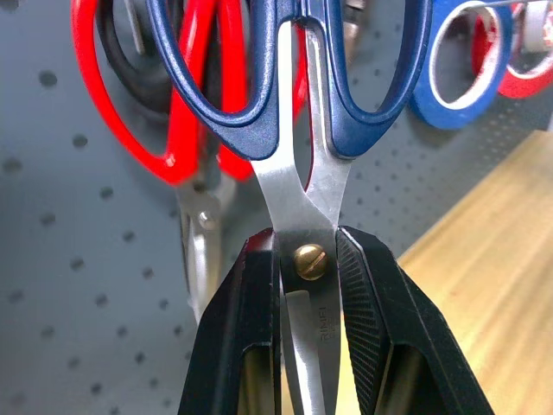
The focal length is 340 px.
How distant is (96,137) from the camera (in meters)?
0.15

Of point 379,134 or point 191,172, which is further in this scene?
point 191,172

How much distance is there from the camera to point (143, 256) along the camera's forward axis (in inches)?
7.42

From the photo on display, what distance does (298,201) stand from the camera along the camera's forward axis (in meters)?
0.09

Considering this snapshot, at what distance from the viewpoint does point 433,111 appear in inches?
11.18

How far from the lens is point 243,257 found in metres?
0.08

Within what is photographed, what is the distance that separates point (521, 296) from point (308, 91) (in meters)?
0.33

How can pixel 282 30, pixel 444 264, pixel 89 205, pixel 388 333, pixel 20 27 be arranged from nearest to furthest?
pixel 388 333, pixel 282 30, pixel 20 27, pixel 89 205, pixel 444 264

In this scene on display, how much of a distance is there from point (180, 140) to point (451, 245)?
1.100 feet

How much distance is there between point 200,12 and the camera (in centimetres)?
11.4

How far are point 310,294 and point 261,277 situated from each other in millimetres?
29

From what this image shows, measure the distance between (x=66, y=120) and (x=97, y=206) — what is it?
43 millimetres

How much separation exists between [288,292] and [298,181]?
1.25 inches

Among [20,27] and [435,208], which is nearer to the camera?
[20,27]

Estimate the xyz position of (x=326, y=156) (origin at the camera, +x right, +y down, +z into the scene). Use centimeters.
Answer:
(1.3, -1.4, 9.0)

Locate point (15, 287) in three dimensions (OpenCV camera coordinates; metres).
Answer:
(-0.124, 0.037, 0.159)

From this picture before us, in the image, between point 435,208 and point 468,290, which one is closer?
point 468,290

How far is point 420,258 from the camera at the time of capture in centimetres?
35.9

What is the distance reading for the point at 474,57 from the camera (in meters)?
0.30

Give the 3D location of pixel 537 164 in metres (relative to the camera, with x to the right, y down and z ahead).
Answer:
(0.362, -0.063, 0.463)

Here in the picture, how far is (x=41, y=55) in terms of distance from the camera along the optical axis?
5.14 inches

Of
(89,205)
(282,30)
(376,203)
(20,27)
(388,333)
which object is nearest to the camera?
(388,333)

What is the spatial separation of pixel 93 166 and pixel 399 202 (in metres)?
0.27
